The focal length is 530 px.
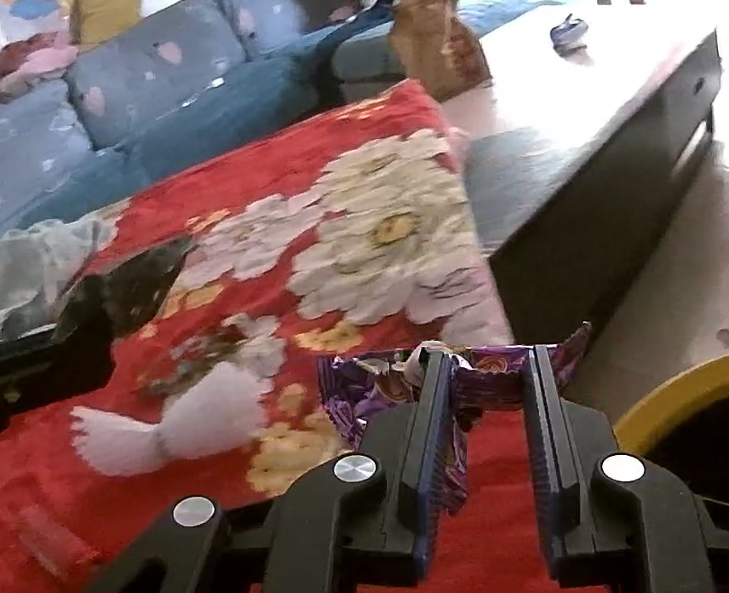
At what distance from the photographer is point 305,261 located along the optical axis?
43.1 centimetres

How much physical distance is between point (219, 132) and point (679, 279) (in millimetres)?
1751

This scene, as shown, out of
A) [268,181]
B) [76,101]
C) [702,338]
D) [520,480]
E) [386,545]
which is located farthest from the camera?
[76,101]

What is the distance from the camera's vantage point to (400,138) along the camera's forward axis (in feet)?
1.883

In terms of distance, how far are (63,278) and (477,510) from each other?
615 mm

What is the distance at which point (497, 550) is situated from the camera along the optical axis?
195 millimetres

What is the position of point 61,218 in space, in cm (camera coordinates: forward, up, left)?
(187.2, 27.3, 125.4)

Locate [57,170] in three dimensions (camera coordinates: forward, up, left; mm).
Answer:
(2242, 558, 1562)

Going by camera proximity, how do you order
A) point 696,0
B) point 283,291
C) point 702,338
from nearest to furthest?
1. point 283,291
2. point 702,338
3. point 696,0

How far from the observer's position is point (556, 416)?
0.091 m

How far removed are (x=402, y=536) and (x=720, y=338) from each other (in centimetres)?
102.9

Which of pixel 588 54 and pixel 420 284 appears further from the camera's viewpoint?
pixel 588 54

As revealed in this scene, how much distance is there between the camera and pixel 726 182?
1.168 meters

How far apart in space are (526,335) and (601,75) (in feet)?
1.971

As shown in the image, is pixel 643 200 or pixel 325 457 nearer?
pixel 325 457

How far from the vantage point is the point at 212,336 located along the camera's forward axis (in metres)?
0.397

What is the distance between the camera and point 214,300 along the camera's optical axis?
447 mm

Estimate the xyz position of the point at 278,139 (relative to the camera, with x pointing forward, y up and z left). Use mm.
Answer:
(764, 231, 135)

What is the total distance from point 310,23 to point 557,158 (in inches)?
101.02

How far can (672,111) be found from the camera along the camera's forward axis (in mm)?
945

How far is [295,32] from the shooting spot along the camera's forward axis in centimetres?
276.4

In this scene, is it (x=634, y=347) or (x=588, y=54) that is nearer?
(x=634, y=347)

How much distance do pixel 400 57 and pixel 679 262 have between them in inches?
31.25
